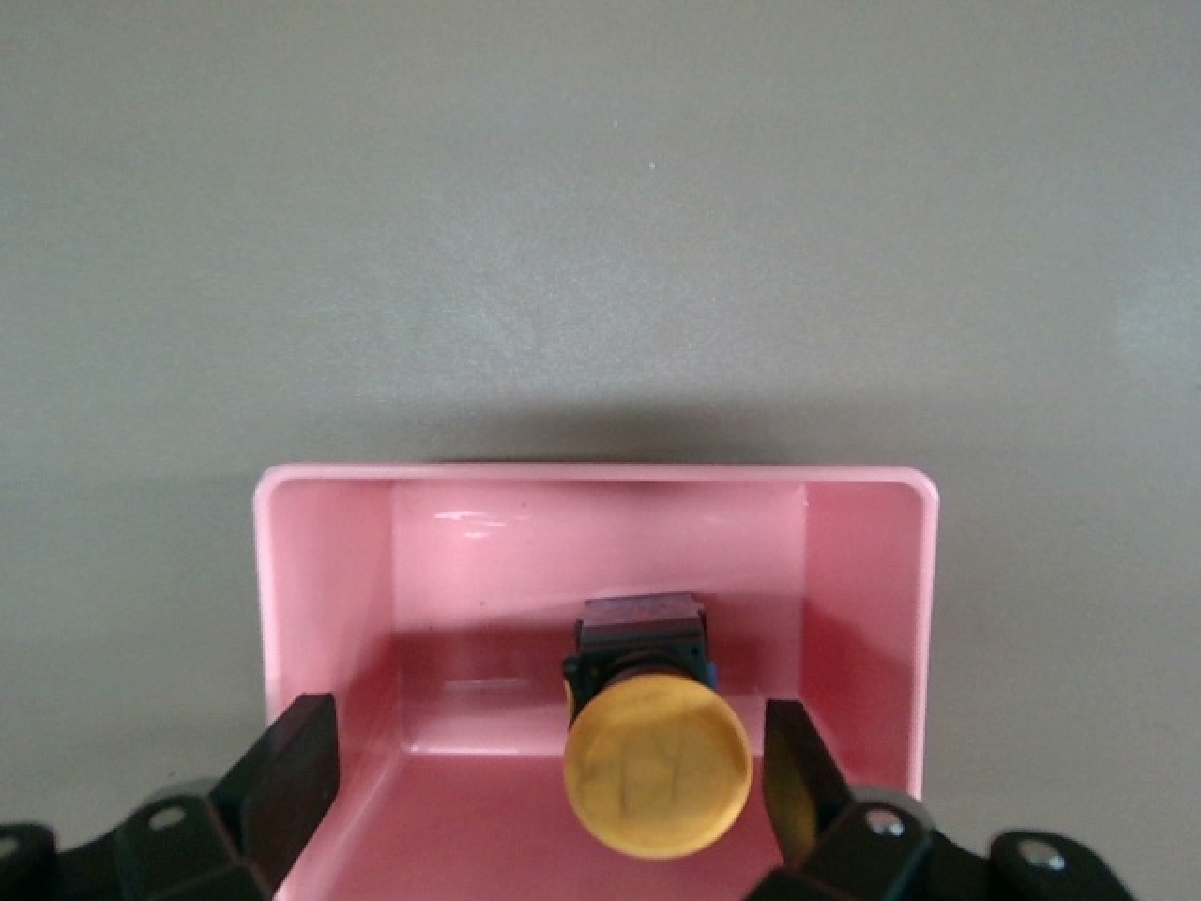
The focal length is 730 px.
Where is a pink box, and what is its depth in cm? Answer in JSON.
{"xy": [423, 586], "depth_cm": 22.7}
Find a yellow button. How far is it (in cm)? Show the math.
Location: (657, 759)
Edges: (565, 766), (751, 766)
Span in the image = 751 - 565 = 186 px
Actual span ≈ 3.8 cm
Depth = focal length * actual span / span in the image = 730 * 3.8 / 186 = 14.9 cm
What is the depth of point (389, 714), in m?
0.224
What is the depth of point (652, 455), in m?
0.225
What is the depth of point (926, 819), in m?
0.107
